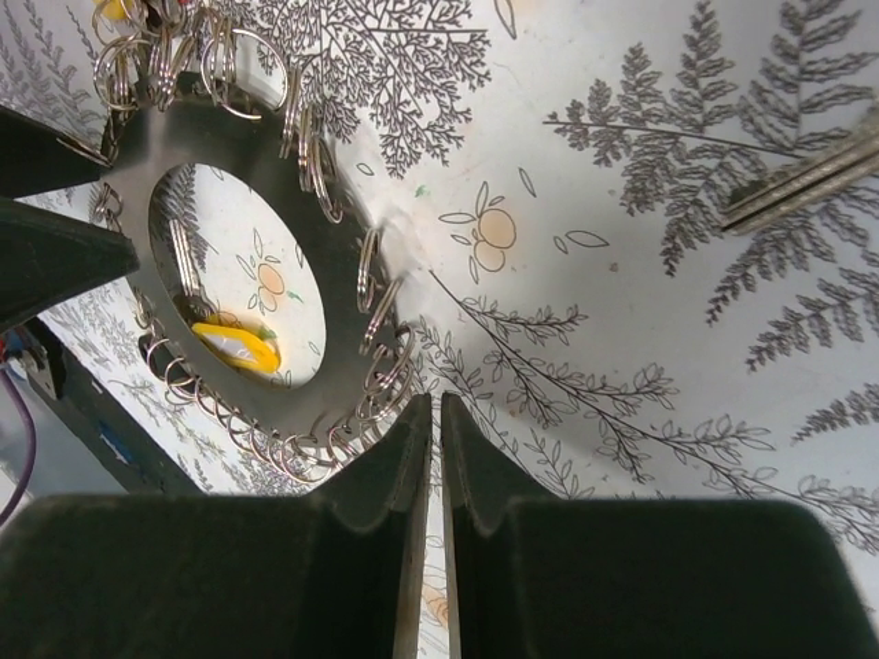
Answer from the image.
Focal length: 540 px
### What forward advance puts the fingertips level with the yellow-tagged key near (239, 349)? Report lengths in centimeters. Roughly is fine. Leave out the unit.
5

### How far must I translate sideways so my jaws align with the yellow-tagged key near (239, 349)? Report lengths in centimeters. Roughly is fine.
left 8

